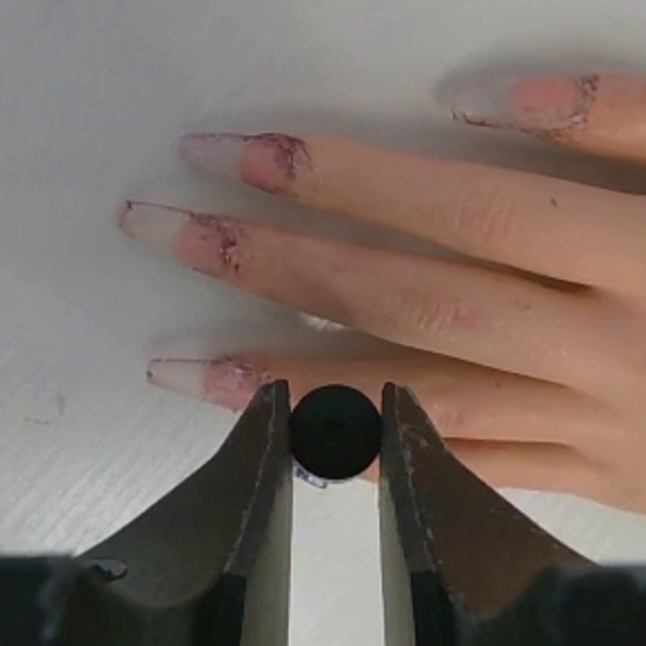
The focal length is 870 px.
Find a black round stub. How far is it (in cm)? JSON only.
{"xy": [336, 425], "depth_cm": 14.0}
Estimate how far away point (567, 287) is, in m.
0.167
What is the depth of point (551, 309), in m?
0.162
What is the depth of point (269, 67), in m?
0.167
